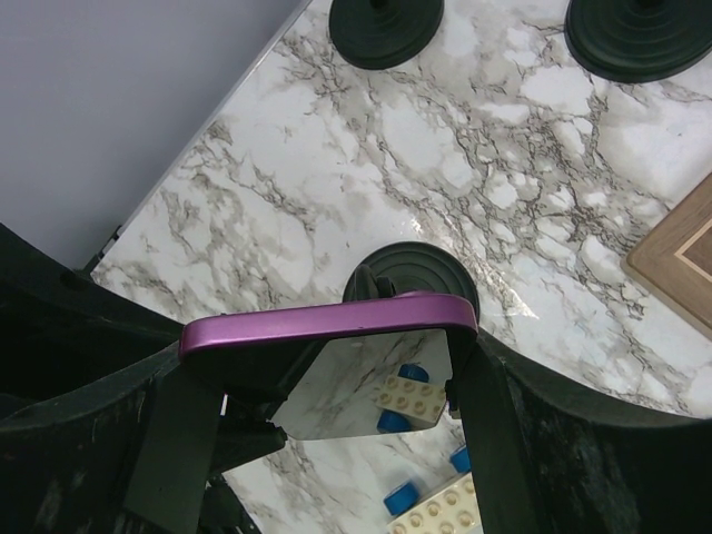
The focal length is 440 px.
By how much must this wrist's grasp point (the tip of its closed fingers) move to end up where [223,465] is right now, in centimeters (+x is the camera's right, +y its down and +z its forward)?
(-4.2, 5.0, 0.6)

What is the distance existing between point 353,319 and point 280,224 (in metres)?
0.344

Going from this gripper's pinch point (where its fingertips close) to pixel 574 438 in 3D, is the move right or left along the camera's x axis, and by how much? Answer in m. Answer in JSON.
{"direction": "right", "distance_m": 0.037}

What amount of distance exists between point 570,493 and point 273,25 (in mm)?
545

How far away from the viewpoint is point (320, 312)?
0.096 m

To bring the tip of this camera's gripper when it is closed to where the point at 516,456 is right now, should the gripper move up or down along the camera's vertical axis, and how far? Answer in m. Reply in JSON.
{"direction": "down", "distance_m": 0.017}

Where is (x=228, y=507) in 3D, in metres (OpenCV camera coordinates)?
(-0.122, 0.222, 0.404)

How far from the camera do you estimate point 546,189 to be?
1.141 ft

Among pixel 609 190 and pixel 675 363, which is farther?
pixel 609 190

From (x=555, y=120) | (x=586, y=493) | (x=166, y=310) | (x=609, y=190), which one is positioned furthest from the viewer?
(x=166, y=310)

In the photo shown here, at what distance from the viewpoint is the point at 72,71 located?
0.389 meters

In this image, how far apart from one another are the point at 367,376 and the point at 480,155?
0.297 metres

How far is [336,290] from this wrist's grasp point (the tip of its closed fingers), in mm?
248

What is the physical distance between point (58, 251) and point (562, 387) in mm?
580

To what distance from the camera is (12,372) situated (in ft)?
0.454

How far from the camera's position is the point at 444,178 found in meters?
0.378

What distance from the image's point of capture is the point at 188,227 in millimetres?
466

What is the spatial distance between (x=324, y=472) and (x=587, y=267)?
0.897ft

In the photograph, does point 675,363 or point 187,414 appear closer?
point 187,414

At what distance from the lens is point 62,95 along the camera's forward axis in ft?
1.300

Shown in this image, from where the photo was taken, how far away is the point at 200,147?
47.7 cm

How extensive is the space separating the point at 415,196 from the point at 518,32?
6.57 inches

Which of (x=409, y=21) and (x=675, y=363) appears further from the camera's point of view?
(x=409, y=21)

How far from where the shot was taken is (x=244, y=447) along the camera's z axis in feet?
0.499

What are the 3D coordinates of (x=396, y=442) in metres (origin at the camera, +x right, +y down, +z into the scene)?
(0.031, 0.142, 0.358)

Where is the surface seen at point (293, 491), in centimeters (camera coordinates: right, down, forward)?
(-5.8, 19.5, 38.3)

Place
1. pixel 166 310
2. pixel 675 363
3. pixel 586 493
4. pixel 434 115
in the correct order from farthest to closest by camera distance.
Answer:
1. pixel 166 310
2. pixel 434 115
3. pixel 675 363
4. pixel 586 493
